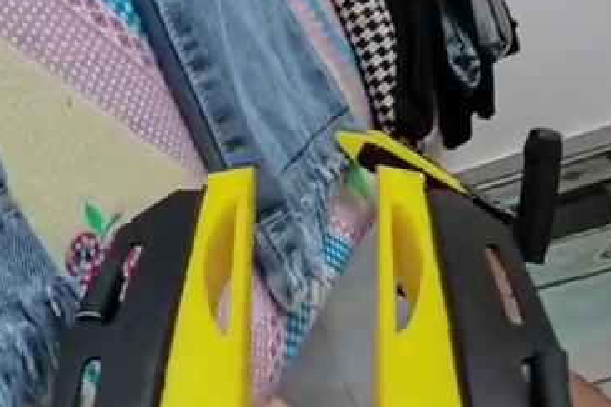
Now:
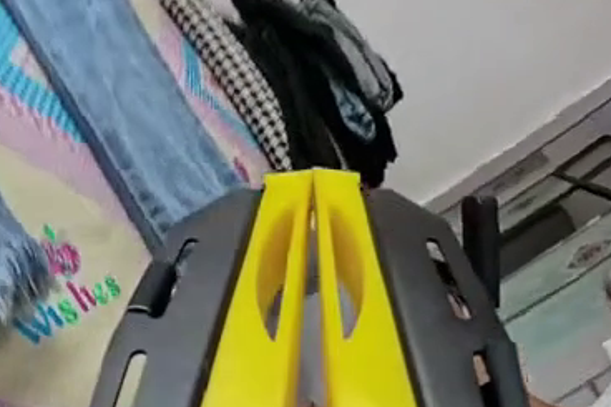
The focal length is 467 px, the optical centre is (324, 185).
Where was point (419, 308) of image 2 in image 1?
moved
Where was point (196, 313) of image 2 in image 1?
moved
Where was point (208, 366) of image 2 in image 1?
moved
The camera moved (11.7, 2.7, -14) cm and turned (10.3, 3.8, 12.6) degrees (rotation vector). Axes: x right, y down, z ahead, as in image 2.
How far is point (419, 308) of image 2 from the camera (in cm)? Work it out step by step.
In image 1: it moved, so can't triangulate
Depth by eye ~ 8.5 cm
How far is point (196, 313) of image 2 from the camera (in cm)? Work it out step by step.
In image 1: it moved, so can't triangulate
Depth by eye ~ 8.2 cm
